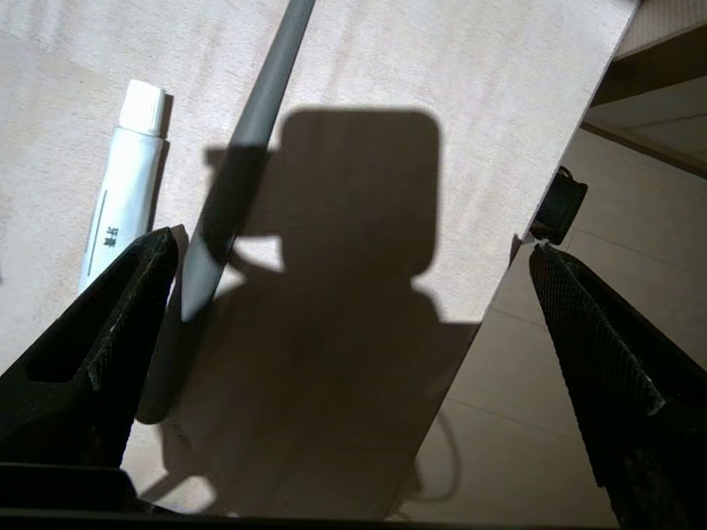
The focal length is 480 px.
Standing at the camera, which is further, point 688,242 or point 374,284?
point 688,242

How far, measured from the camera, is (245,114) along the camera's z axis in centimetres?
13.0

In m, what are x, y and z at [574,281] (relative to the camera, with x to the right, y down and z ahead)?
(0.045, 0.003, 0.101)

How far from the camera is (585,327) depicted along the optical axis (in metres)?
0.096

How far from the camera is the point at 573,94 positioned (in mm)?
142

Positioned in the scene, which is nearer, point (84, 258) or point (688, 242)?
point (84, 258)

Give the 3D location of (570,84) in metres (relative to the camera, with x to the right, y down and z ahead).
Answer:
(0.062, -0.052, 0.141)

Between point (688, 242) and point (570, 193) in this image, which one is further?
point (688, 242)

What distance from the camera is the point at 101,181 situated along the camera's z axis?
128 mm

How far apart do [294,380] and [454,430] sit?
3.071ft

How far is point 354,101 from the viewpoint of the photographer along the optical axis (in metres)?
0.134

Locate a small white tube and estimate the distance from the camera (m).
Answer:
(126, 185), 0.119 m

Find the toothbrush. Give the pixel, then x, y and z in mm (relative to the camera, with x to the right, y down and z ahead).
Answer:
(255,125), at (-27, -39, 131)

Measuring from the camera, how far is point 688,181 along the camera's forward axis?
94.1cm

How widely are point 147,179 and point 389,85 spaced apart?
0.234 feet

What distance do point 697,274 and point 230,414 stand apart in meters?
1.092

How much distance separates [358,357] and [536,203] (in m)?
0.070

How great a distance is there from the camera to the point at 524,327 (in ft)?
3.165

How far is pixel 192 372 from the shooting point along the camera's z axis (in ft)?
0.457
